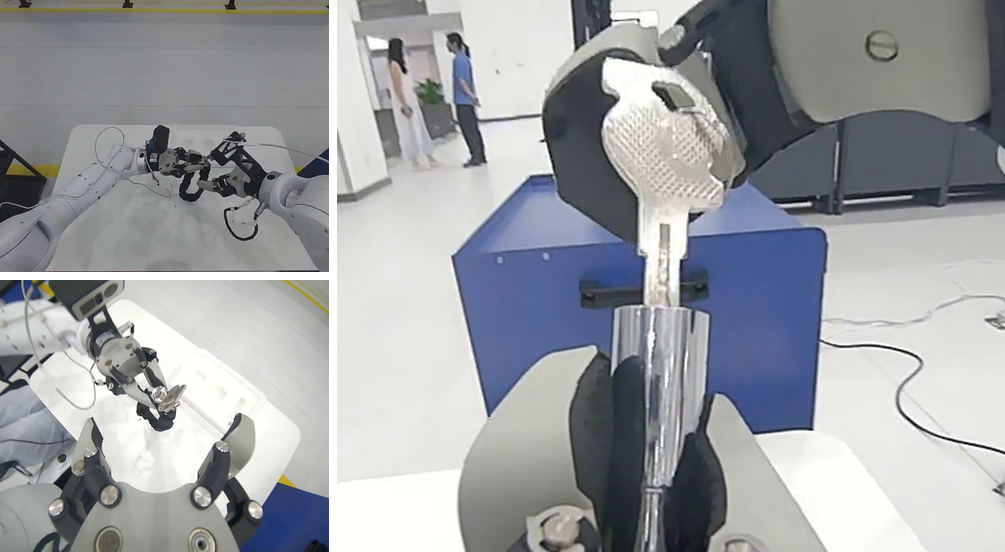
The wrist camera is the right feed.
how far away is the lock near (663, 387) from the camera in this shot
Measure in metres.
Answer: 0.12
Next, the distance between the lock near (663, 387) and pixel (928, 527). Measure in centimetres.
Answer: 150
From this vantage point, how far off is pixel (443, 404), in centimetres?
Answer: 201
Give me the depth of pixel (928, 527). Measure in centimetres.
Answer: 135
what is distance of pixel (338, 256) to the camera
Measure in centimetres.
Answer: 418
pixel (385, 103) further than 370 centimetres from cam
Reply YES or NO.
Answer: YES.
